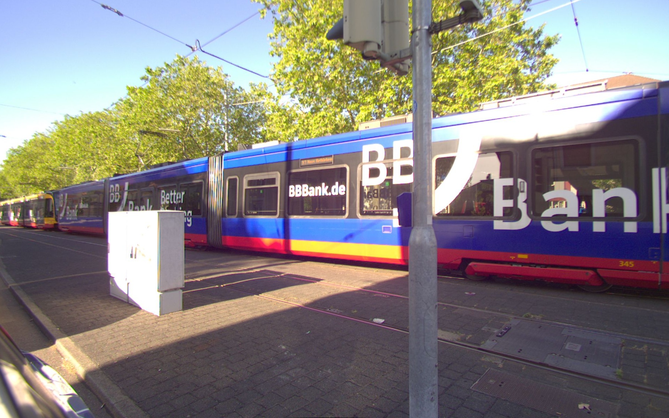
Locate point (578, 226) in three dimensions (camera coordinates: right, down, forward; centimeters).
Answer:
(402, 30, 560)

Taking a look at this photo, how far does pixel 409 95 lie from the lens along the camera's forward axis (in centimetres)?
185

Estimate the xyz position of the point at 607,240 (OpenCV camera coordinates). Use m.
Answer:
(4.31, 0.49, 5.39)

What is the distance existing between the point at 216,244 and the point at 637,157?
36.5 feet

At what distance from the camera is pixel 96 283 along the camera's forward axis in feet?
22.8

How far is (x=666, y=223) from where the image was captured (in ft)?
16.4

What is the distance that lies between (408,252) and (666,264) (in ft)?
13.0

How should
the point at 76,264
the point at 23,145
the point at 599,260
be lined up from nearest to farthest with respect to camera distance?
the point at 599,260 → the point at 76,264 → the point at 23,145

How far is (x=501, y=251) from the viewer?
6.27 meters

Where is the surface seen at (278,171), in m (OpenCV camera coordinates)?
(-1.40, -0.97, 9.61)

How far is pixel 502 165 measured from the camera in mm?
6360

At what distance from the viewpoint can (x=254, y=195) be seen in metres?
10.2

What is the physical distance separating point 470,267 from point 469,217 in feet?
3.10

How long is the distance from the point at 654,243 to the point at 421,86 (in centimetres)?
540

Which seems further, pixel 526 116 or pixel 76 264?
pixel 76 264

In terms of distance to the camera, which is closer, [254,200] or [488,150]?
[488,150]

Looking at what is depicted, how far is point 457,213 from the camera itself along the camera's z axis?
6.74 m

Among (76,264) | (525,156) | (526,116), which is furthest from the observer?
(76,264)

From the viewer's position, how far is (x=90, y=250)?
14.0m

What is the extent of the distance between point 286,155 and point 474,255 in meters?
5.36

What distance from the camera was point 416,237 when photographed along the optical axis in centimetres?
722

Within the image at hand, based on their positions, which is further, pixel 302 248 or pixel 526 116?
pixel 302 248

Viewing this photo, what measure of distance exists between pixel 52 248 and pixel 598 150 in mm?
19542
